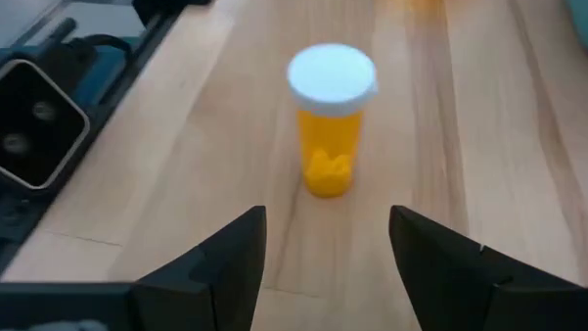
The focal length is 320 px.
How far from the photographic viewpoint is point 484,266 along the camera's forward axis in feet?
0.21

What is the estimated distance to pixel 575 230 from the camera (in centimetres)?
12.4

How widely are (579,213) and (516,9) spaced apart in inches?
5.90

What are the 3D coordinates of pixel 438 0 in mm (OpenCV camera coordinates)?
(101, -115, 218)

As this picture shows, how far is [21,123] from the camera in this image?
12.8 cm

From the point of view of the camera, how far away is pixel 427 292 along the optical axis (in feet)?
0.27

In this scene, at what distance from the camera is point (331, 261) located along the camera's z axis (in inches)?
4.88

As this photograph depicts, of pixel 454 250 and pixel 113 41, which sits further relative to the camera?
pixel 113 41

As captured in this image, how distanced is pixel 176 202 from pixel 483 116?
15.6 cm

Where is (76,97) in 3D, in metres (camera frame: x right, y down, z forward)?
(-0.112, -0.035, 0.162)

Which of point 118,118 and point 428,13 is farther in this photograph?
point 428,13

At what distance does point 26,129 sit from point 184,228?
76 millimetres

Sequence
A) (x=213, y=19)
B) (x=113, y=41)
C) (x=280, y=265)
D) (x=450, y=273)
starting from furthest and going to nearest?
(x=213, y=19)
(x=113, y=41)
(x=280, y=265)
(x=450, y=273)

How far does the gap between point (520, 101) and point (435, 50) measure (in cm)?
5.5

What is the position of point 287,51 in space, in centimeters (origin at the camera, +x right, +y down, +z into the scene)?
(-0.4, -7.1, 19.7)

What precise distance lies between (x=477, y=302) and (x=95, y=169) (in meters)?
0.17

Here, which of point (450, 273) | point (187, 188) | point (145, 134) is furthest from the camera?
point (145, 134)

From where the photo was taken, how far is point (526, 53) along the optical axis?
18.2cm

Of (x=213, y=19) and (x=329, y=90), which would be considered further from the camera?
(x=213, y=19)

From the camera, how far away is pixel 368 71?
94 millimetres

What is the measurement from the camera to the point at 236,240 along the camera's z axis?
0.08m

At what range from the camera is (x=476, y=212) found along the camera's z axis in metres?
0.13

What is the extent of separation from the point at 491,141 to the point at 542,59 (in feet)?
0.25
